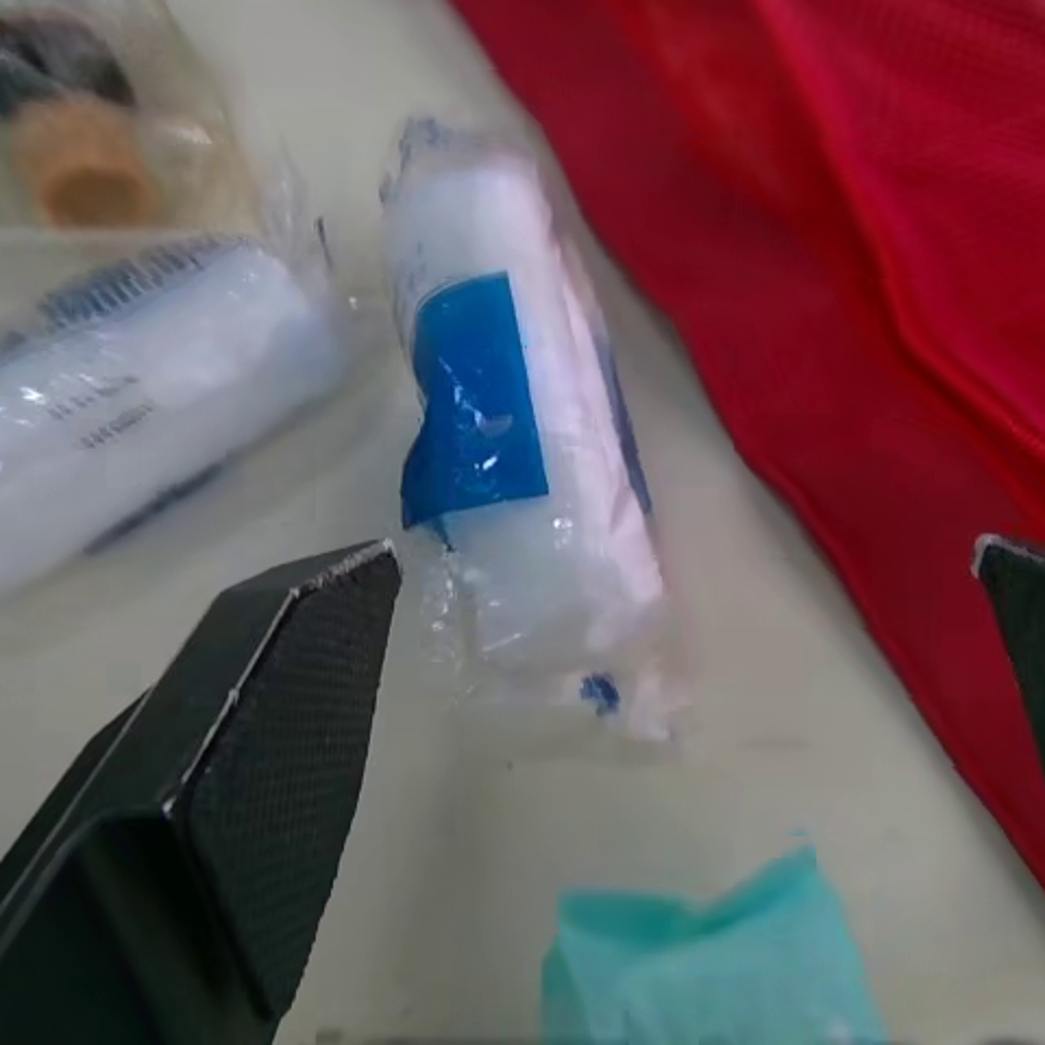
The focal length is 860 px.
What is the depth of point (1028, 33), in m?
0.22
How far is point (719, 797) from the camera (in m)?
0.14
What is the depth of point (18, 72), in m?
0.15
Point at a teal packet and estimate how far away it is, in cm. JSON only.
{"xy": [715, 967], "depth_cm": 10.1}
